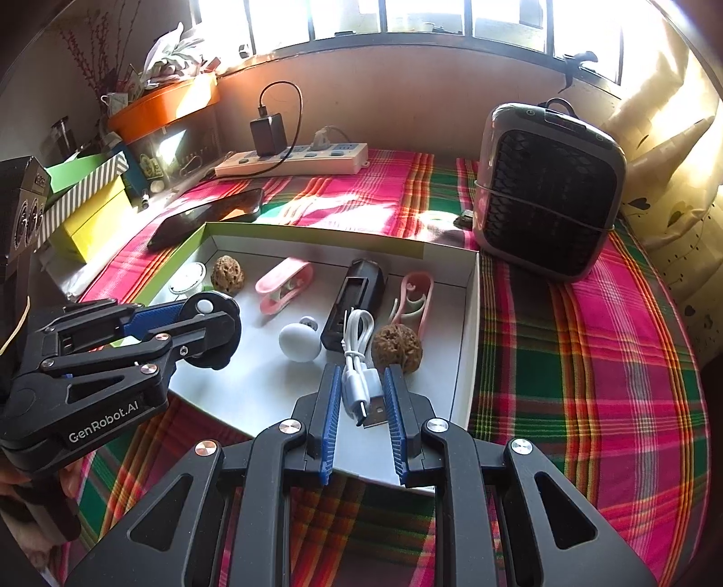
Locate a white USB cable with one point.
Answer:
(357, 357)

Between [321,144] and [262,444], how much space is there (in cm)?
40.6

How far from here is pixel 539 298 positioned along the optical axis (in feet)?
0.611

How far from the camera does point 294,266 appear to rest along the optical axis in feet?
0.630

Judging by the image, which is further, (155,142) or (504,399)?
(155,142)

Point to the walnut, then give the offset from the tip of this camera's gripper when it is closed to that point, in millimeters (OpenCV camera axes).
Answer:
[396, 348], offset (18, -13, 13)

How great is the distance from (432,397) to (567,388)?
9.5 centimetres

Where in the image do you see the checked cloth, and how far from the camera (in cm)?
[588, 361], 14.6 cm

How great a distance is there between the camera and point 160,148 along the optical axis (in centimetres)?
37.4

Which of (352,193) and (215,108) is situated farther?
(215,108)

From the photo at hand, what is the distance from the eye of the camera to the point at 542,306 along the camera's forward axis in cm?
18.1

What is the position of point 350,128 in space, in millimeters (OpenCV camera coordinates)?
(-16, -322, 442)

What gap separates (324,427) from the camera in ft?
0.252

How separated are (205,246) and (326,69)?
1.305ft

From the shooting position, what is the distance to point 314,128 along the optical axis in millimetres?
461

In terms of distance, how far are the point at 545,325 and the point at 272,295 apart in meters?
0.198

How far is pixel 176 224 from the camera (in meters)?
0.296

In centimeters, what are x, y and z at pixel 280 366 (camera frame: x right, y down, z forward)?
(-4.9, 3.9, 16.6)

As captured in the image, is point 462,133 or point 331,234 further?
point 462,133

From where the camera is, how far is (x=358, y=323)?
14.3 centimetres
